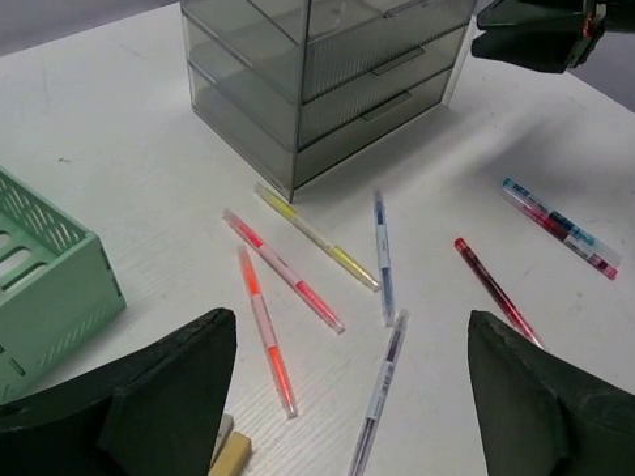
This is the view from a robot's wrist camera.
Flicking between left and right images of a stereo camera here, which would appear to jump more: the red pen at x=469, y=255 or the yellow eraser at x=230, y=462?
the yellow eraser
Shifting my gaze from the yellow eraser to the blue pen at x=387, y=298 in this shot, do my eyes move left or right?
right
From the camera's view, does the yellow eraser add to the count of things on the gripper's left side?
yes
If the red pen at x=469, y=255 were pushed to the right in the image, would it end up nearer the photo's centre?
no
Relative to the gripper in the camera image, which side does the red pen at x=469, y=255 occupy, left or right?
right
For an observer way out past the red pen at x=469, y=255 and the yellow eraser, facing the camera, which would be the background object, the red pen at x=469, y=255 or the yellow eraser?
the yellow eraser
